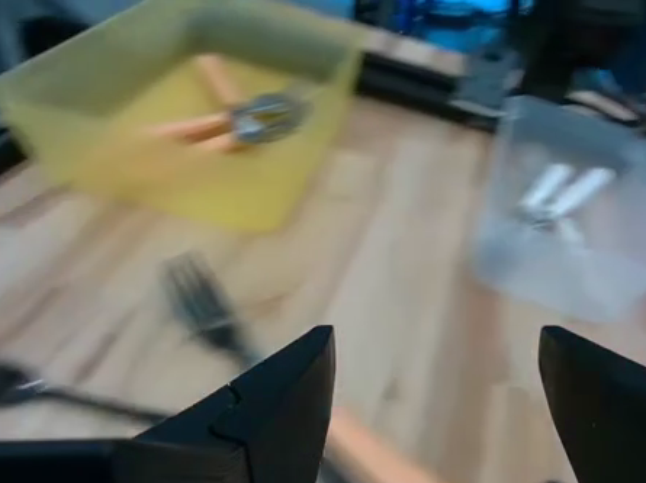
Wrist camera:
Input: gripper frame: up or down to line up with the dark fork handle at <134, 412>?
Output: down
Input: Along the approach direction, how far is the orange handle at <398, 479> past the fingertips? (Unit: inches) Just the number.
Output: 3
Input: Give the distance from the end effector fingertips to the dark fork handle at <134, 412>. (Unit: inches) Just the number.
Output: 7
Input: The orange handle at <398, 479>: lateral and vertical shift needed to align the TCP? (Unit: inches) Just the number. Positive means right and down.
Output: 0, 5
